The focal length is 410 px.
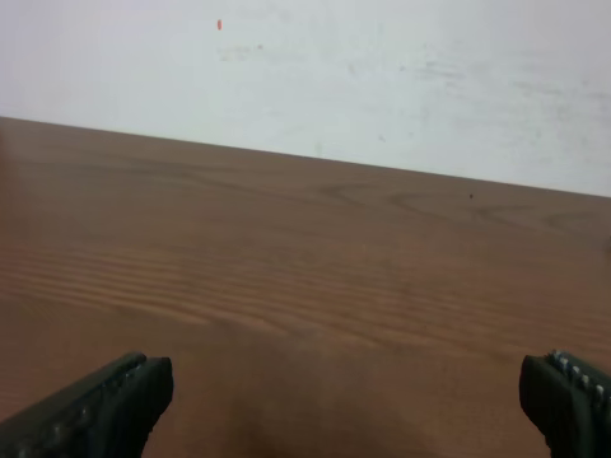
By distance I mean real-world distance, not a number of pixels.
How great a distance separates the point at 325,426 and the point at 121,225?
0.975 feet

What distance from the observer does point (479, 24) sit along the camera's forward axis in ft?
1.622

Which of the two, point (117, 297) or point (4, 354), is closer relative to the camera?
point (4, 354)

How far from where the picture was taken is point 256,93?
23.18 inches

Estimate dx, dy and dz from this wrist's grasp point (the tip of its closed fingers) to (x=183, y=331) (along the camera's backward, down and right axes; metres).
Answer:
(-0.226, 0.043, -0.099)

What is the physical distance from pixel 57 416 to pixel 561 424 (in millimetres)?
97

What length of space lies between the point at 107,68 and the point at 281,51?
0.252 meters

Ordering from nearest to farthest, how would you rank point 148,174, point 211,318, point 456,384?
point 456,384 < point 211,318 < point 148,174

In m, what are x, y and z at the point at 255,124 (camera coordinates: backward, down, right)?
(-0.612, -0.153, -0.071)

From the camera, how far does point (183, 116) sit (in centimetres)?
62.4

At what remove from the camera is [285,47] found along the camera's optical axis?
0.551 m

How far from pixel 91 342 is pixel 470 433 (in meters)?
0.268

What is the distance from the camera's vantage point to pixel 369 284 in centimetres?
37.9

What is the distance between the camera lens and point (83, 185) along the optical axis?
51.0 cm

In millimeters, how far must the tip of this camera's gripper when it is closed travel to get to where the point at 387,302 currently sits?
272

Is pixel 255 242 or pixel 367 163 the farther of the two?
pixel 367 163

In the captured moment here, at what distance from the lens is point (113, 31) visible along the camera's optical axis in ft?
1.903

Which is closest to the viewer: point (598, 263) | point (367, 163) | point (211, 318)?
point (211, 318)

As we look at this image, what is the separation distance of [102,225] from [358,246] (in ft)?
0.853

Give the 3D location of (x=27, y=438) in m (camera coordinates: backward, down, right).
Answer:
(-0.065, 0.031, -0.041)

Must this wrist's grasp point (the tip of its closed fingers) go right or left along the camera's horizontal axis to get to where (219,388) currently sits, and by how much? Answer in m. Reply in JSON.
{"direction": "left", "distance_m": 0.065}

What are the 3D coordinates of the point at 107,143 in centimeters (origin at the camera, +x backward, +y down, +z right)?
(-62.1, -12.3, -28.1)

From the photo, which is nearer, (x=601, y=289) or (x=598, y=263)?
(x=601, y=289)

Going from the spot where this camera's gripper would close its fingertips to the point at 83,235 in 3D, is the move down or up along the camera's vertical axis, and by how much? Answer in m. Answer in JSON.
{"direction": "up", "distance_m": 0.027}

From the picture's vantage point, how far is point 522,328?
0.335 meters

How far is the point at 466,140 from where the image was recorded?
572 mm

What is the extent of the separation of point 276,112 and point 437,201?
0.259 metres
